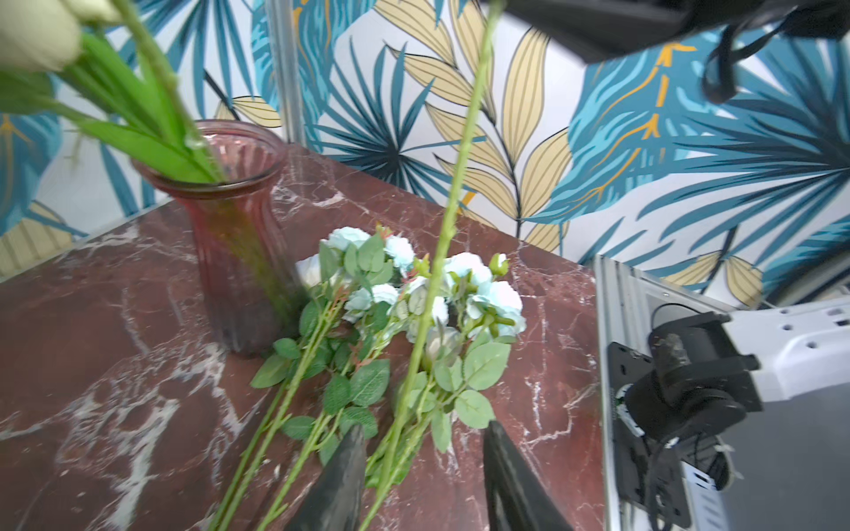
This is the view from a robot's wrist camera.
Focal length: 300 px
**Left/right offset of the vase with respect to the end effector? Report lengths in centimetres. Positive means right.**
-17.5

**Moving forward 14 cm along where it's aimed, does the hand stay short of the vase? Return a boolean.**
true

